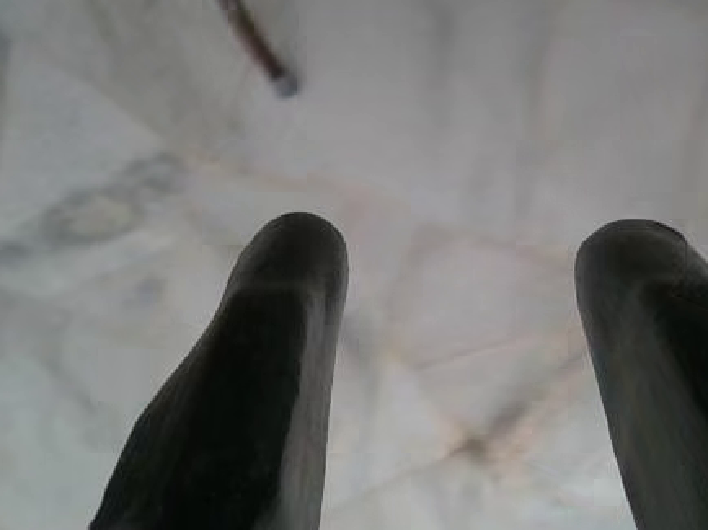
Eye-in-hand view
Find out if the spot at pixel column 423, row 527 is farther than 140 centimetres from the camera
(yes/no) no
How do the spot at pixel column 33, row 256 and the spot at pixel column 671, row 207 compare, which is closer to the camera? the spot at pixel column 671, row 207
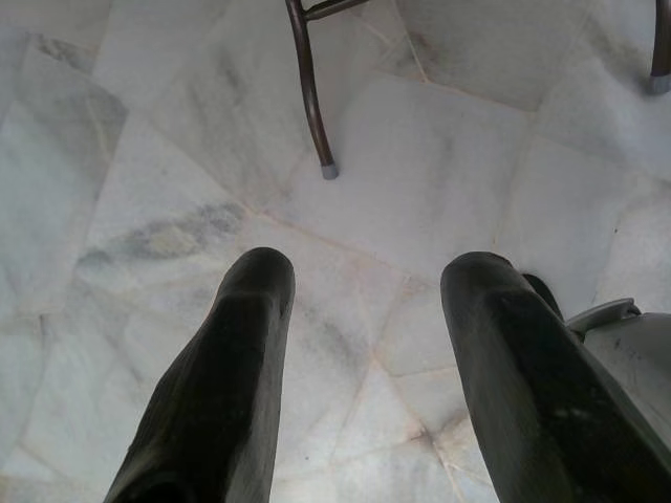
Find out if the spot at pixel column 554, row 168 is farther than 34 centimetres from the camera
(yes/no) yes
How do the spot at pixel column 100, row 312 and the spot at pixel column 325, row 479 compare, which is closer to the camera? the spot at pixel column 325, row 479
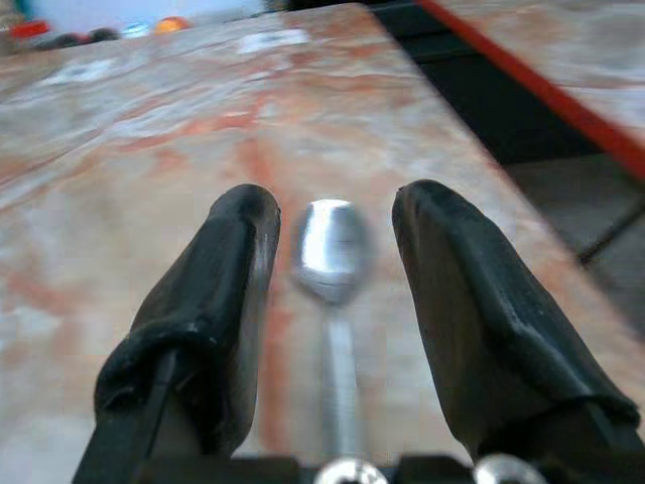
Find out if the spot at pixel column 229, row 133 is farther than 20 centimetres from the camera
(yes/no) yes
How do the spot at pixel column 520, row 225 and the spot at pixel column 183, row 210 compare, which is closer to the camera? the spot at pixel column 520, row 225
